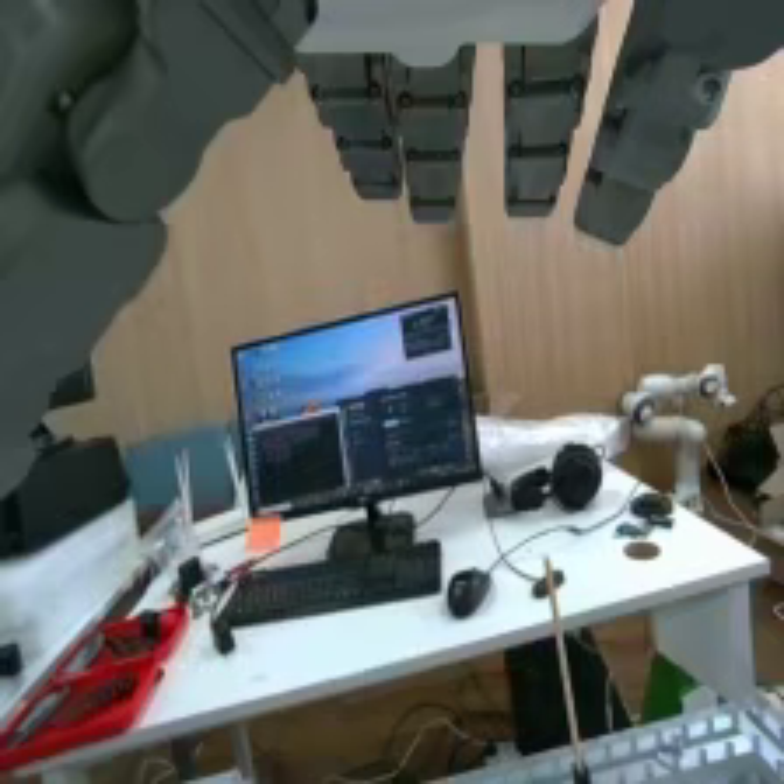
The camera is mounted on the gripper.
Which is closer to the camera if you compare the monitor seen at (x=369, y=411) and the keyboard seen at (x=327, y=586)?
The keyboard.
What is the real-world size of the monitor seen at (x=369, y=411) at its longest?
52 cm.
